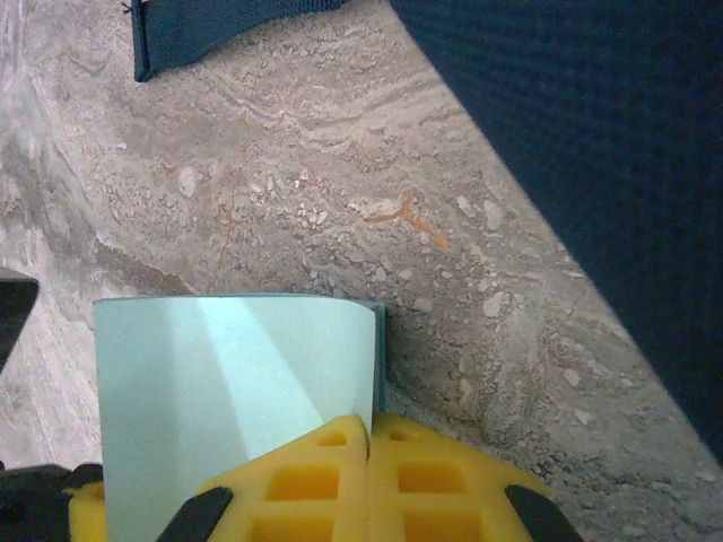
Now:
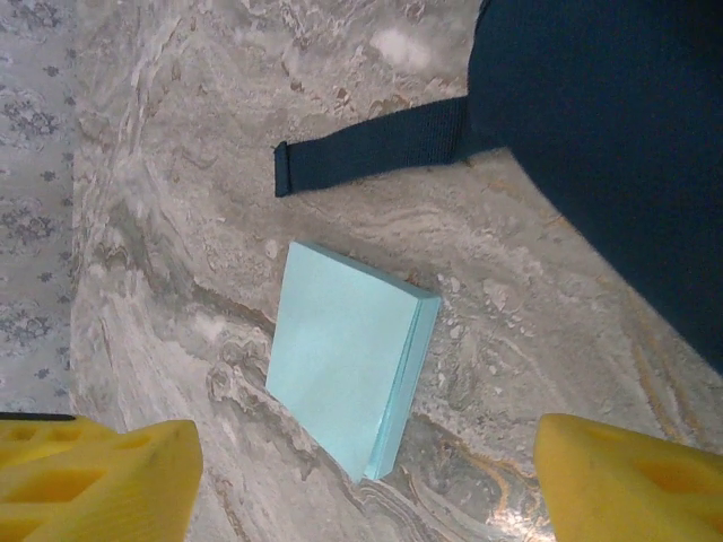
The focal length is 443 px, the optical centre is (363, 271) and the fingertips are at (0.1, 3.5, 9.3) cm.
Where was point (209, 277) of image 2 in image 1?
[113, 231]
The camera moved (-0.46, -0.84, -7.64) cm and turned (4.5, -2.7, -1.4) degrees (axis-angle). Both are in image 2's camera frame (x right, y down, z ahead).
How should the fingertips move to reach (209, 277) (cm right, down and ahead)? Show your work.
Match in image 1: (113, 231)
Lens distortion: small
Corrected for the turn = (113, 231) rotated by (-4.5, 2.7, 1.4) degrees = (141, 261)
Shift in x = 141 − 209 = -68 px
Pixels from centre = 141 − 363 = -222 px
Depth = (focal length × move right − pixels from centre × move ahead) / shift = (443 × (-0.46) − (-222) × (-7.64)) / (-68) = (-203.78 − 1696.08) / (-68) = -1899.86 / (-68) = 27.9 cm
Right of the camera = (x − centre x) × depth / focal length = (209 − 363) × 27.9 / 443 = -9.7 cm
Down from the camera = (y − centre y) × depth / focal length = (277 − 271) × 27.9 / 443 = 0.4 cm
From the fingertips = (right, down, depth) − fingertips = (-9.7, 0.4, 27.9) − (0.1, 3.5, 9.3) = (-9.8, -3.1, 18.6) cm
Between the fingers? no
